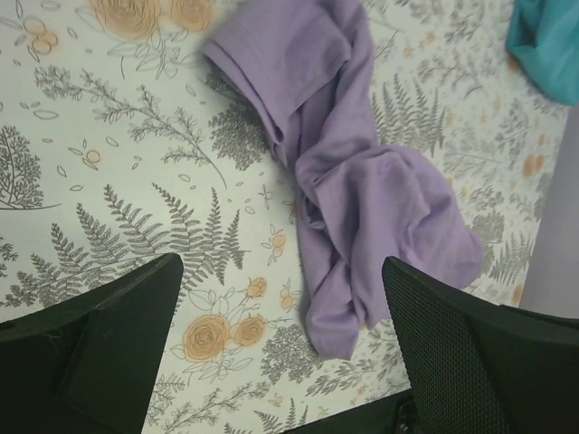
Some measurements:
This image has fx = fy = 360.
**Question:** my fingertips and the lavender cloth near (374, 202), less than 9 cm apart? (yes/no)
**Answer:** no

